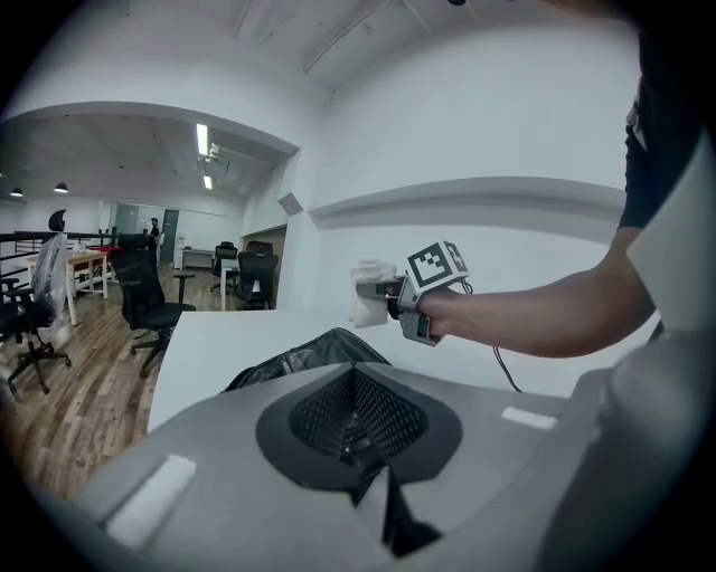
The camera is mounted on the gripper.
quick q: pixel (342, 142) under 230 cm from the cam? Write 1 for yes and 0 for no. 1
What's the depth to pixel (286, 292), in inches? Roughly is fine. ~65 in
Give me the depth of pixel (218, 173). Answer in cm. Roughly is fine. ~315 cm
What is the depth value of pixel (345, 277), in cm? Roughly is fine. ~131 cm
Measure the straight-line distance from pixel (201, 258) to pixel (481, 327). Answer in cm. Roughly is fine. ~671 cm
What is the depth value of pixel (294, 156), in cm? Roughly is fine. ~147 cm
